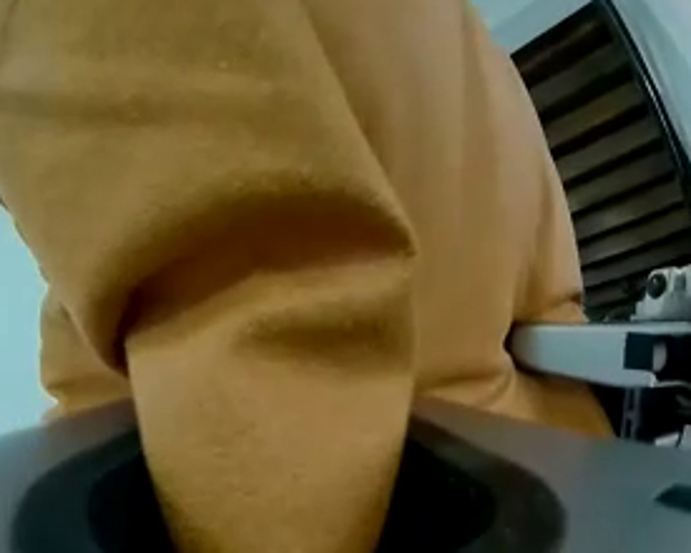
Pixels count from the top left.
For the surface at [28, 310] and the surface at [538, 96], which is farther from the camera? The surface at [538, 96].
For the surface at [626, 255] and the surface at [513, 16], which is farther from the camera? The surface at [626, 255].
For the surface at [566, 172] and the surface at [3, 252], which is farther from the camera? The surface at [566, 172].
Guess how far the surface at [551, 51] is from the lens. 1.76 meters.
Let me check the distance from the surface at [566, 172] to the surface at [3, 252]. 3.50 meters.
In the actual world, the surface at [626, 255] is how far from the surface at [551, 51]? 1.77 meters.
The surface at [538, 96] and the surface at [28, 310]: distance? 3.15 meters.
